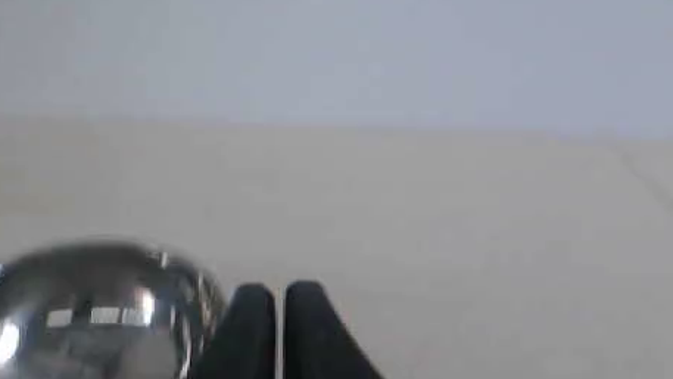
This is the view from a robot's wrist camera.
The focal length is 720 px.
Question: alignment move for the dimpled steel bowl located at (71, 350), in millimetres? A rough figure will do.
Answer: 104 mm left and 153 mm down, roughly.

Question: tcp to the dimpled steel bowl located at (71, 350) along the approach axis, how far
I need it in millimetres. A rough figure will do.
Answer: The dimpled steel bowl located at (71, 350) is 204 mm ahead.

